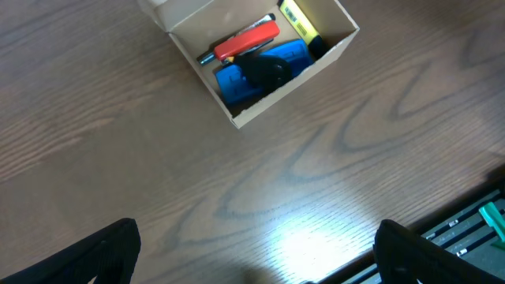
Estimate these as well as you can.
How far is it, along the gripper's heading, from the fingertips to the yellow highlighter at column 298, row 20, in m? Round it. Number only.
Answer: 0.36
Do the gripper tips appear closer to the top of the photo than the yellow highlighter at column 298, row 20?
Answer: no
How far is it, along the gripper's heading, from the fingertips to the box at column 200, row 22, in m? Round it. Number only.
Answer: 0.28
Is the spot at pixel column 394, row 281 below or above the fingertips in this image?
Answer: below
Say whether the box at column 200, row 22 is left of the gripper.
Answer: yes
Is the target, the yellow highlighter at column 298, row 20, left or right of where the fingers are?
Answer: right
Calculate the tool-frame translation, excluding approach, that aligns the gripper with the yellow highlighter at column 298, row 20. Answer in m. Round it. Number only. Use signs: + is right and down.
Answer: 0.07, -0.07
